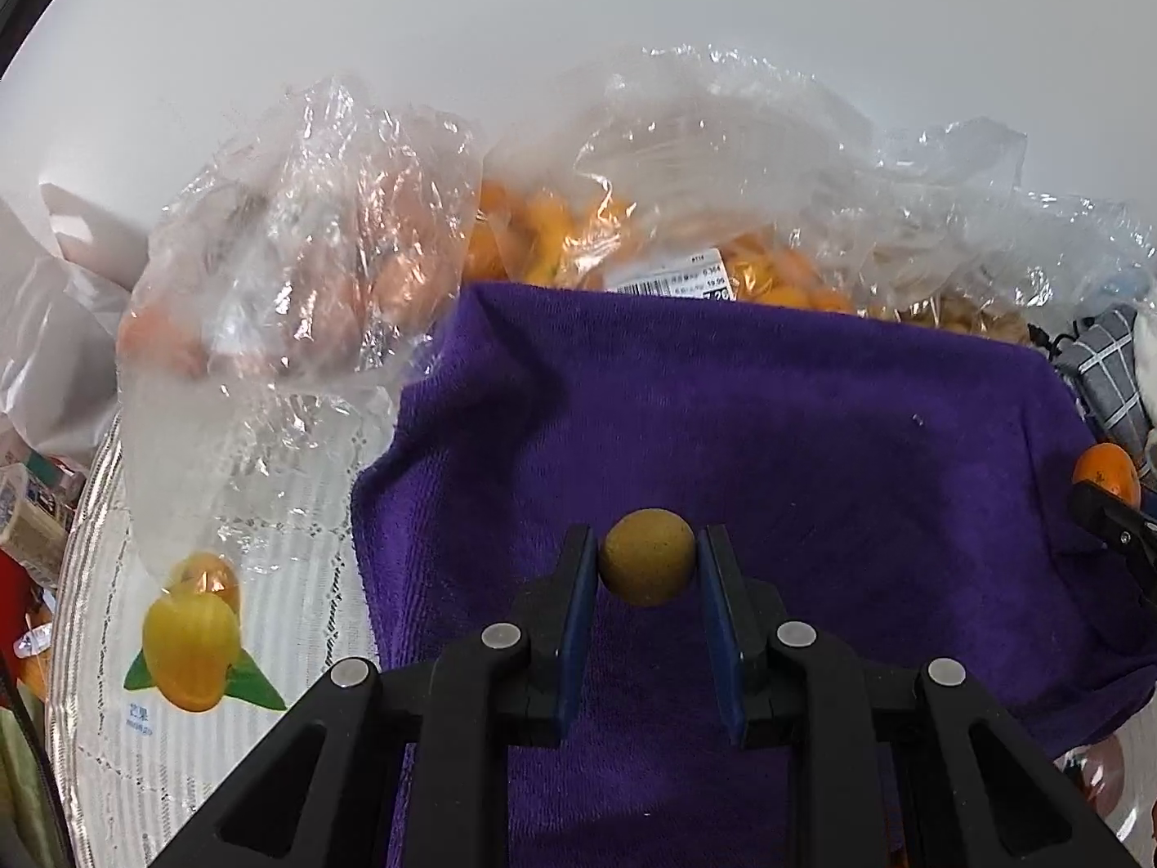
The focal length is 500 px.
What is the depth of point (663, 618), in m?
0.156
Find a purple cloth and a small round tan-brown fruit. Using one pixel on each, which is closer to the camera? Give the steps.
Purple cloth: pixel (887, 473), depth ≈ 20.9 cm
Small round tan-brown fruit: pixel (646, 554), depth ≈ 11.3 cm
Comparison: 11.3 < 20.9
Closer to the camera: small round tan-brown fruit
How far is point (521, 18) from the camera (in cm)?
19.8
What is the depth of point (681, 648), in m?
0.150
